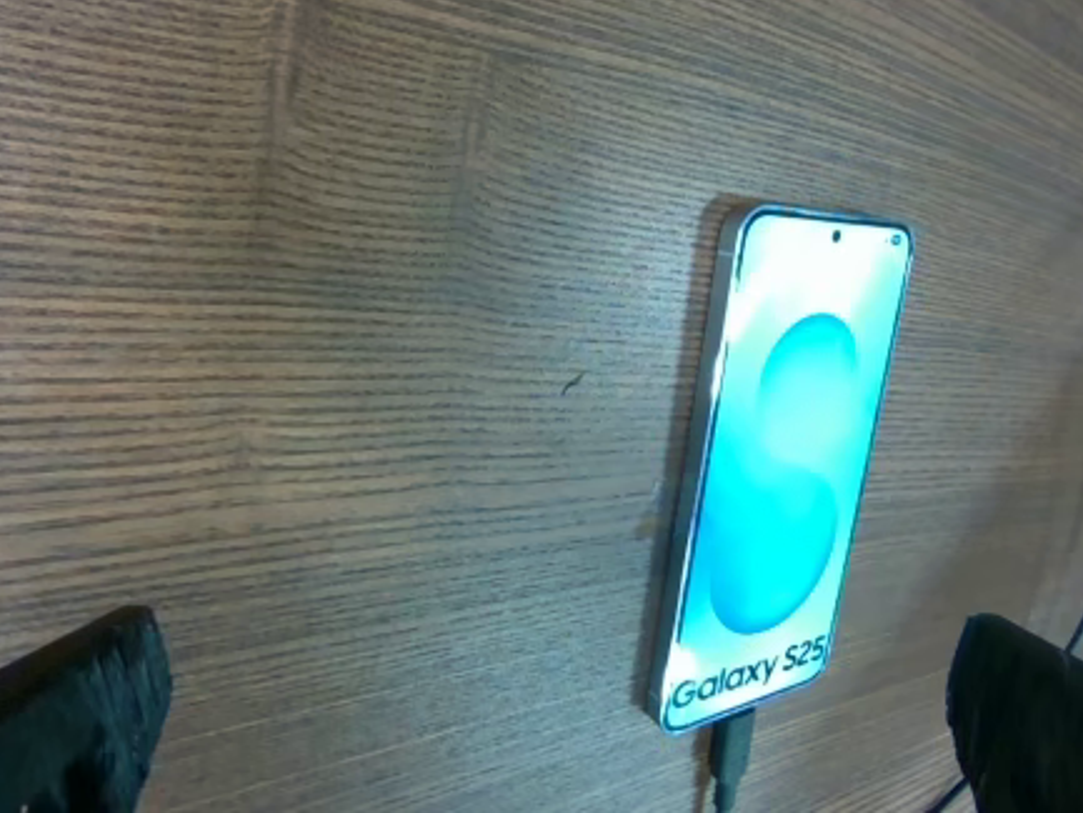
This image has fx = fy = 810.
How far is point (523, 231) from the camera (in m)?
0.17
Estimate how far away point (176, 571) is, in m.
0.14
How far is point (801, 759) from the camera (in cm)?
28.5
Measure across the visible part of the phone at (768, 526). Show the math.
Physical span ≈ 14.4 cm
Edge pixels: (738, 710), (821, 214)
Span in the image = √((821 − 738)² + (710 − 214)²) = 503 px
